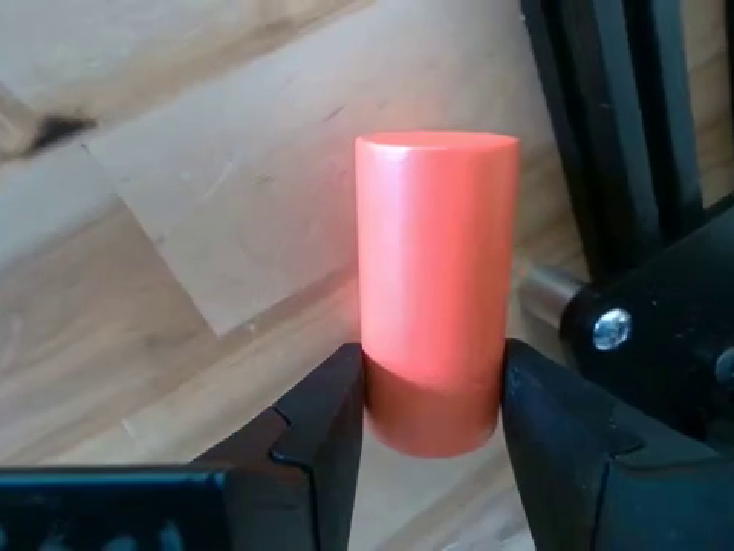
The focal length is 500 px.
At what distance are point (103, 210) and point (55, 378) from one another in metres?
0.035

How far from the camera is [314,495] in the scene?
64 millimetres

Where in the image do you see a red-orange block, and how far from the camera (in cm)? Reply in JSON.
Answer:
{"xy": [436, 291], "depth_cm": 8.6}

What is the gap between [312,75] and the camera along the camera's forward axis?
9.3 cm

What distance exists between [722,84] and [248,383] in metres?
0.141

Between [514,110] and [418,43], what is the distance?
1.04 inches

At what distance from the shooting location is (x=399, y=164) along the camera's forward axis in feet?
0.267

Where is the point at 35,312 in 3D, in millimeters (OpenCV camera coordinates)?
(-61, 7, 93)

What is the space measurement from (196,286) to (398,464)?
0.070 m

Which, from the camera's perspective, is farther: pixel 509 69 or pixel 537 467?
pixel 509 69

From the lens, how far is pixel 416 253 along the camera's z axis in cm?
8.5

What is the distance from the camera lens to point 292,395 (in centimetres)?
7.9

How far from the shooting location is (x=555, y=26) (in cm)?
9.8

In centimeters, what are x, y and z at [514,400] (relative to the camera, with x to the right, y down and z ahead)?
(2.7, 2.2, 8.8)

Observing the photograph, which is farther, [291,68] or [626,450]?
[291,68]

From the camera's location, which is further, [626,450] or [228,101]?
[228,101]

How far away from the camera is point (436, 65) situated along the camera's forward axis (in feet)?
0.326

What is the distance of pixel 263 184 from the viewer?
3.82 inches
